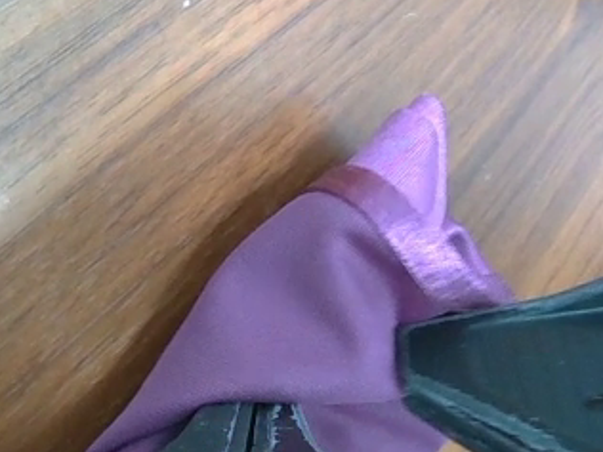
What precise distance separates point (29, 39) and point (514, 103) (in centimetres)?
14.2

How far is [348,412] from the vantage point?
0.156 metres

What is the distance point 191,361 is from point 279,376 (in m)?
0.015

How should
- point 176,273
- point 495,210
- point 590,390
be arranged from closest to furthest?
point 590,390 < point 176,273 < point 495,210

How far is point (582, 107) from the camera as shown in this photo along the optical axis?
242mm

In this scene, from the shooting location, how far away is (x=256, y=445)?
0.335 ft

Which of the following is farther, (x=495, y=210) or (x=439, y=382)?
(x=495, y=210)

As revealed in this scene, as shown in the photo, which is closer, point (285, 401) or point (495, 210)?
point (285, 401)

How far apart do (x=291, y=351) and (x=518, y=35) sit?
12.8 cm

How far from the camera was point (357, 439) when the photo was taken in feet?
0.523

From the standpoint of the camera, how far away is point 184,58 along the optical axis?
0.140 metres

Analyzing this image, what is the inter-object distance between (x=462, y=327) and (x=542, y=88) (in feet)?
0.377

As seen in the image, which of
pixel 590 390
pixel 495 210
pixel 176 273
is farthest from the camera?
pixel 495 210

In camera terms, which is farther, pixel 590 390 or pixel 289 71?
pixel 289 71

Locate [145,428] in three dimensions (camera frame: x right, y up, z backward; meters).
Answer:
(-0.026, -0.034, -0.125)

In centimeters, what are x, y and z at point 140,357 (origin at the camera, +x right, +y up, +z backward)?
(-3.1, -2.5, -14.2)

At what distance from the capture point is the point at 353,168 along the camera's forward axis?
14.1 centimetres

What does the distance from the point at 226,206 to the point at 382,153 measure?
1.30 inches

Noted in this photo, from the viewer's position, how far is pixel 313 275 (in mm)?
134

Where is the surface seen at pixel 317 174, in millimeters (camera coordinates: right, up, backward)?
(4, 11, -167)

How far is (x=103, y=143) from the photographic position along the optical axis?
131 millimetres

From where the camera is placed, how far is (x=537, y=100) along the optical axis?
0.733 feet

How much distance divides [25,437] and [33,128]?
2.11 inches
